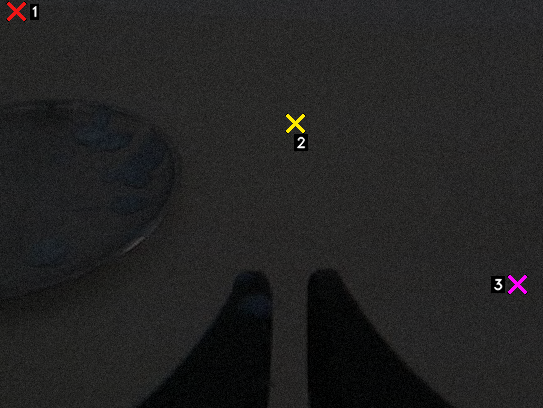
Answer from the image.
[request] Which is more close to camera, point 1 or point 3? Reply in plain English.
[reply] Between point 3 and point 1, the nearer to the camera turns out to be point 3.
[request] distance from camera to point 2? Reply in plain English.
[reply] Relative to the camera, point 2 sits at a depth of 47.8 centimetres.
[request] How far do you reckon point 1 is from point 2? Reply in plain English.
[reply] In the real scene, point 1 and point 2 are separated by 35.3 centimetres, point to point.
